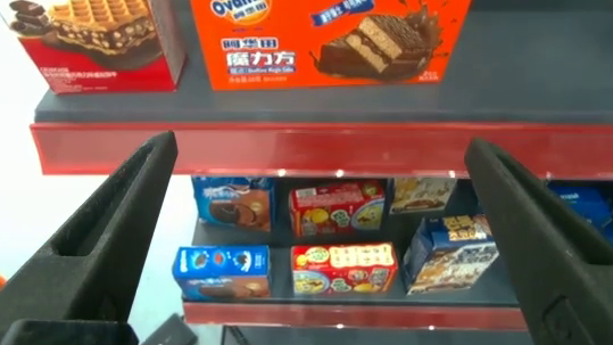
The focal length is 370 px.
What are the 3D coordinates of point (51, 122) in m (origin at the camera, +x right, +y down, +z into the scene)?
(-0.178, -0.035, 0.249)

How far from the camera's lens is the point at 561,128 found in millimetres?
259

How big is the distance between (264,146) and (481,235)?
1.114ft

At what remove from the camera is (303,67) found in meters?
0.254

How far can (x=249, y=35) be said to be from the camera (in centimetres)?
23.3

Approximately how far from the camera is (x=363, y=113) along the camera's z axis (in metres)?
0.254

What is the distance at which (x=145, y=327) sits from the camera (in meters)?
1.023

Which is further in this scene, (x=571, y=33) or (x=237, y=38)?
(x=571, y=33)

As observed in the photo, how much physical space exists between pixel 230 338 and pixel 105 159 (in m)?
0.773

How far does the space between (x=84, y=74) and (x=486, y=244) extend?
0.464 metres

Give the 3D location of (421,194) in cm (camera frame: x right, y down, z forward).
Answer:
(18.8, 3.5, 61.9)

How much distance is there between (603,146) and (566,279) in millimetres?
240

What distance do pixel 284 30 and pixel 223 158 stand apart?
3.78 inches

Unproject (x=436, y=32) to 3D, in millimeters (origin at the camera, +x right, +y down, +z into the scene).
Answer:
(83, -90, 240)

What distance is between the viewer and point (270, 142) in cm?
25.5

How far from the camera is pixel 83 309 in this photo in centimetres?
7.0

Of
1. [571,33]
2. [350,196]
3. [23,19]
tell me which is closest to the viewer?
[23,19]

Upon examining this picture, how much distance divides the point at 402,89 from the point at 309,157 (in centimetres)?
8.3

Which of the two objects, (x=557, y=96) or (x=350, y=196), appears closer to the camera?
(x=557, y=96)

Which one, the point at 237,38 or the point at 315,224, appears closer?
the point at 237,38

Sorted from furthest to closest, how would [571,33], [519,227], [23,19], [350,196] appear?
[350,196] > [571,33] > [23,19] > [519,227]

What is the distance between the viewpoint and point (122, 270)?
3.43 inches

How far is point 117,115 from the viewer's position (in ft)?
0.822
